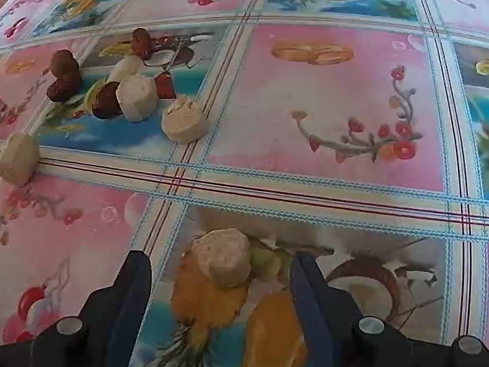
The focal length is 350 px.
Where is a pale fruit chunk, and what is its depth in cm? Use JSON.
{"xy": [223, 251], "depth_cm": 13.1}
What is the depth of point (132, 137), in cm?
19.9
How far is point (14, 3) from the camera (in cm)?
42.9
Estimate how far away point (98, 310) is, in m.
0.080
